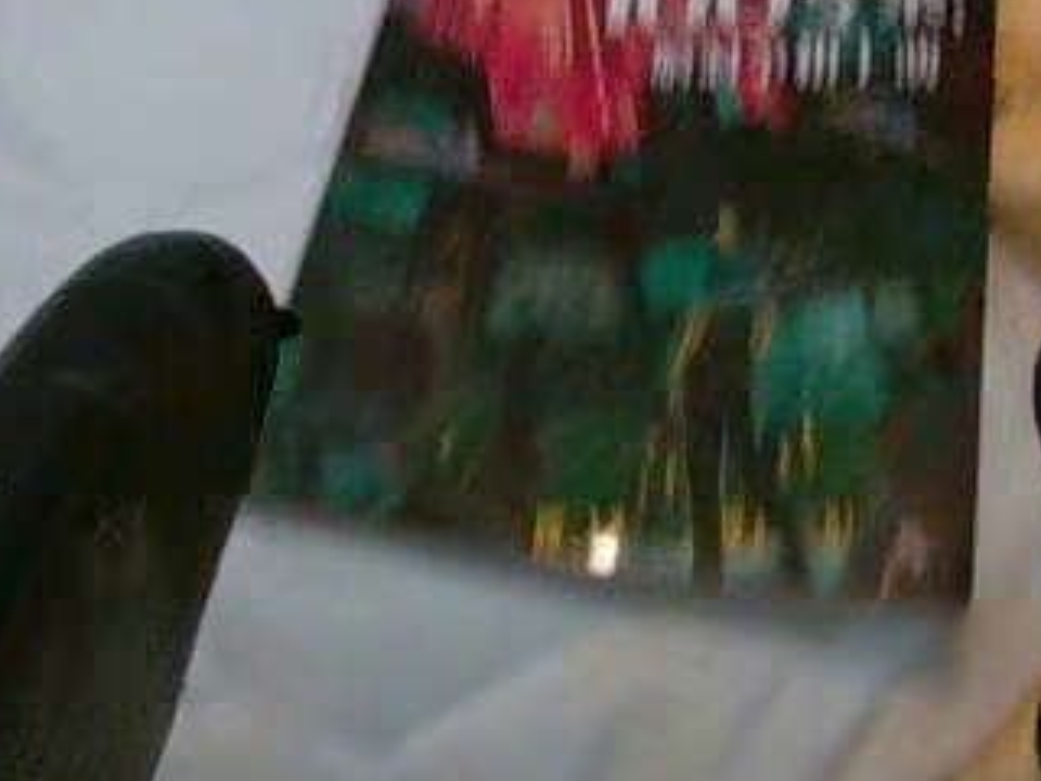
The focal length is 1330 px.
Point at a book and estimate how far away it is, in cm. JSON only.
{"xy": [639, 291], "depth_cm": 27.3}
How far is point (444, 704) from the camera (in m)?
0.268
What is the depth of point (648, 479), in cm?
25.4
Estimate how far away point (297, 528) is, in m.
0.272
